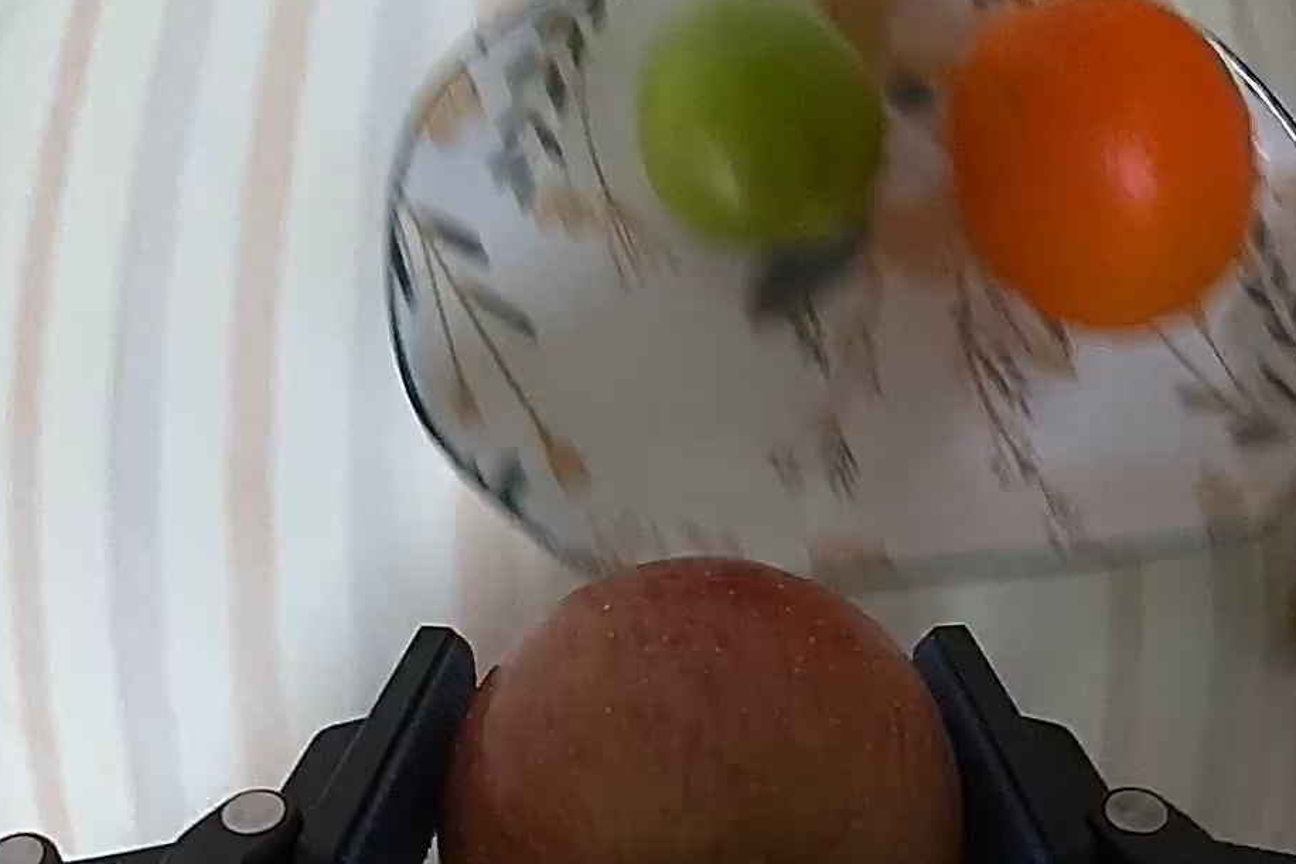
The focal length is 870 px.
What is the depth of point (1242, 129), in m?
0.170
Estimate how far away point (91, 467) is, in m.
0.207
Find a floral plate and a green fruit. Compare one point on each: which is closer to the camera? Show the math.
Floral plate: pixel (859, 412), depth ~ 21.7 cm
Green fruit: pixel (756, 112), depth ~ 17.7 cm
Comparison: 17.7 < 21.7
Closer: green fruit
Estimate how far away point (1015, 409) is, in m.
0.220
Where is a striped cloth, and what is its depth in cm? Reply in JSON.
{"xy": [81, 501], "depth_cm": 20.5}
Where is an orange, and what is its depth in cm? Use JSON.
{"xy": [1102, 150], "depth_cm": 16.6}
